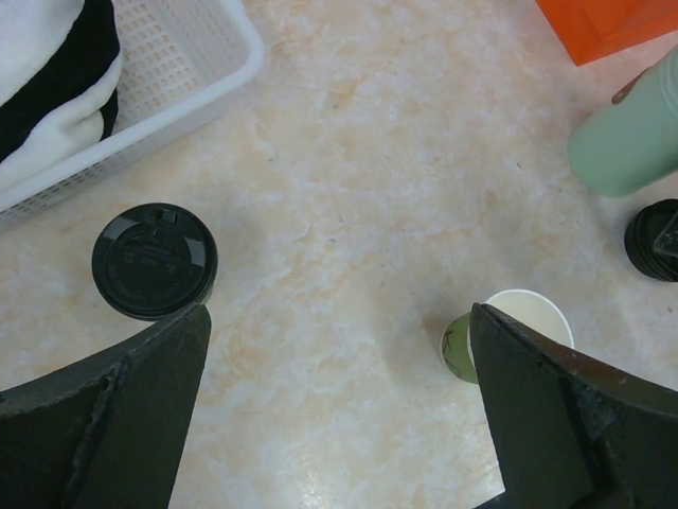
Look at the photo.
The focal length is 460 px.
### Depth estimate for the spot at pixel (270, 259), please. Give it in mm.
467 millimetres.

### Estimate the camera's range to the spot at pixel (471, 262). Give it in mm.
497 millimetres.

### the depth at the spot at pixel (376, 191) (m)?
0.50 metres.

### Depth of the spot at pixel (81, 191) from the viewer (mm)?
453 millimetres.

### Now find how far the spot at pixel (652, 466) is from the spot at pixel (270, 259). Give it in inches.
17 inches.

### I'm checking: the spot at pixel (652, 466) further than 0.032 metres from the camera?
Yep.

